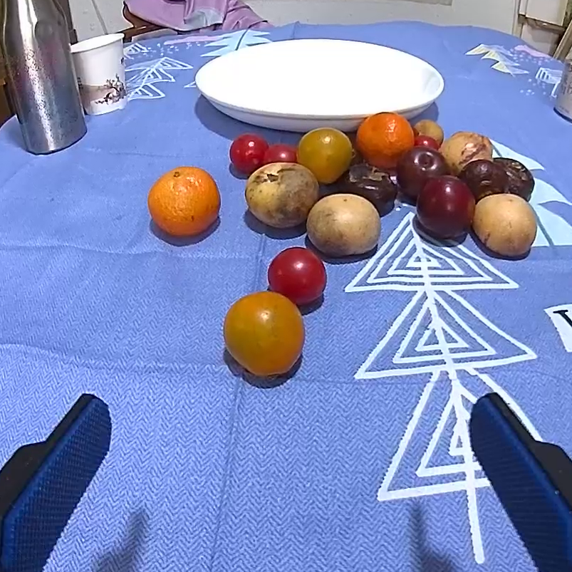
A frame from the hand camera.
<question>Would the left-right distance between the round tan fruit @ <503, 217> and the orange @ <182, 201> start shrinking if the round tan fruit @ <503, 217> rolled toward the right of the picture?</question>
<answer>no</answer>
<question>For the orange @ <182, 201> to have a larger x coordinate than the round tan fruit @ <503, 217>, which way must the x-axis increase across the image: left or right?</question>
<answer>left</answer>
